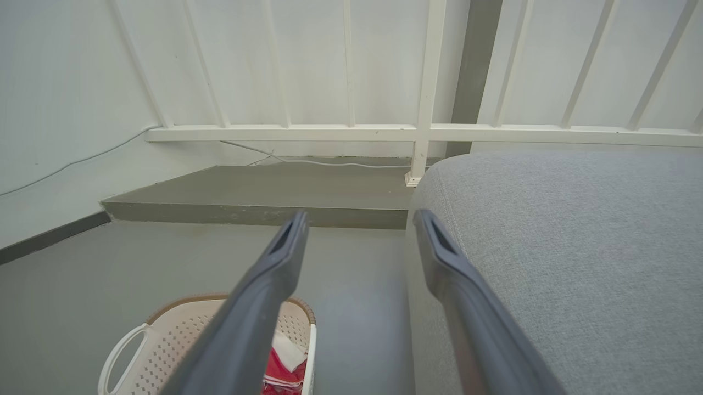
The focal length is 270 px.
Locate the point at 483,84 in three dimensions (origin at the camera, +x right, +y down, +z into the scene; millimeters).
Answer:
(430, -364, 868)

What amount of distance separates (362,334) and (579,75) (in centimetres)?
87.1

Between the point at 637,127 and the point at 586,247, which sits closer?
the point at 586,247

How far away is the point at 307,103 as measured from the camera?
0.906 meters

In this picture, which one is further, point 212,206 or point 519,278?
point 212,206

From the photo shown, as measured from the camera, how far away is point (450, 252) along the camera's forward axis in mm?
88

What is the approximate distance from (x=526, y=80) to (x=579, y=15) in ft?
0.587

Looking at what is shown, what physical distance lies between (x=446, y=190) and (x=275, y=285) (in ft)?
1.185

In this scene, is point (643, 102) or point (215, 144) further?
point (215, 144)

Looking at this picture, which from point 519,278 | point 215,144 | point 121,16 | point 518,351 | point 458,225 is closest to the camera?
point 518,351

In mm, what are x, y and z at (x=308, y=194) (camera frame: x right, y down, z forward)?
(-134, -5, 847)

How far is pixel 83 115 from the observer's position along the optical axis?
0.733m

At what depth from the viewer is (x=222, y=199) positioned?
2.751ft

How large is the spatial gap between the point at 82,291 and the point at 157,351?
43.7 cm

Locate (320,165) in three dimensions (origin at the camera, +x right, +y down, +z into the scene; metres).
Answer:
(-0.115, -0.113, 1.005)

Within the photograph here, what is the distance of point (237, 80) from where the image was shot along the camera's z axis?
2.938ft

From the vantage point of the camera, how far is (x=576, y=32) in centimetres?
66.1

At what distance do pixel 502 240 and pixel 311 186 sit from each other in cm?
67.3

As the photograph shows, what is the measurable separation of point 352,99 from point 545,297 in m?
0.646

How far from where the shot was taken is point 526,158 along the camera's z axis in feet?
1.348

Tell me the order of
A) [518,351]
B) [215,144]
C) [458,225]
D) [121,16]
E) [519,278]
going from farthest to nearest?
[215,144] → [121,16] → [458,225] → [519,278] → [518,351]

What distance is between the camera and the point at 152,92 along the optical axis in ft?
2.559

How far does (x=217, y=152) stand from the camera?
3.362ft
